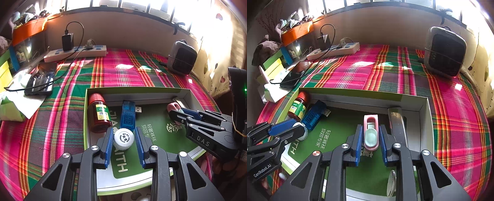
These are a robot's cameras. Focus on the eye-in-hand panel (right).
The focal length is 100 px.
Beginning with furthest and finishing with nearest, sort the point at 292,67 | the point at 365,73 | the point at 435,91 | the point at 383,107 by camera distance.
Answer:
the point at 292,67 > the point at 365,73 > the point at 435,91 > the point at 383,107

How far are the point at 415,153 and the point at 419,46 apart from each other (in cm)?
43.2

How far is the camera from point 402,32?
0.309m

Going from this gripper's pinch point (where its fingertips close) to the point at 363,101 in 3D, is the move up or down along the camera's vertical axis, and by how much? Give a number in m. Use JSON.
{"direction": "up", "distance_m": 0.040}

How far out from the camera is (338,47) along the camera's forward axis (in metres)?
0.305

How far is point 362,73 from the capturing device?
221 mm

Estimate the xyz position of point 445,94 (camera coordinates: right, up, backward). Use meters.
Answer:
(0.171, 0.020, -0.162)

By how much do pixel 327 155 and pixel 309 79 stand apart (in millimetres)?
245

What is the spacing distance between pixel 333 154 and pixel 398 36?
0.455m

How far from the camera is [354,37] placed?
0.394 meters

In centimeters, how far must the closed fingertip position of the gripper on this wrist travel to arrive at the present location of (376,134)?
2.5

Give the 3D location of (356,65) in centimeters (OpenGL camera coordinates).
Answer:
(-3.8, 10.8, -25.0)

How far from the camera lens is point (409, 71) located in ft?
0.702

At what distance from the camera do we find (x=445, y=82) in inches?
7.37

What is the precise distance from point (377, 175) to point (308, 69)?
37.5cm

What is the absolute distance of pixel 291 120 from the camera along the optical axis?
0.110m

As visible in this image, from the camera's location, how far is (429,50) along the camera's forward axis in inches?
6.93

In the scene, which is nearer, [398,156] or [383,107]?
[398,156]

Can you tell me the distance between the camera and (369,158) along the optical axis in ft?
0.352

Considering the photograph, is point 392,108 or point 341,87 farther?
point 341,87

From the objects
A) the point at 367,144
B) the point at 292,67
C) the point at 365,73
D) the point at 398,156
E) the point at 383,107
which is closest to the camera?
the point at 398,156

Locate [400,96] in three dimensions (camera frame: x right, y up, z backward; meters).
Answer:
(0.042, 0.010, -0.125)

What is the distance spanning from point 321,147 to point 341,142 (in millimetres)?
34

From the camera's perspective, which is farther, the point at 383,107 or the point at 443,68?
the point at 443,68

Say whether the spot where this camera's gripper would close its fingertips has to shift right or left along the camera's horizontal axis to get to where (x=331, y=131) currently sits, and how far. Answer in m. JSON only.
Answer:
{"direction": "left", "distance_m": 0.060}

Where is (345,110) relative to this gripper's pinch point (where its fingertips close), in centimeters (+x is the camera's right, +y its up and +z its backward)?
(-4.3, 2.4, -2.5)

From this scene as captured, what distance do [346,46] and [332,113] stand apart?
0.293 metres
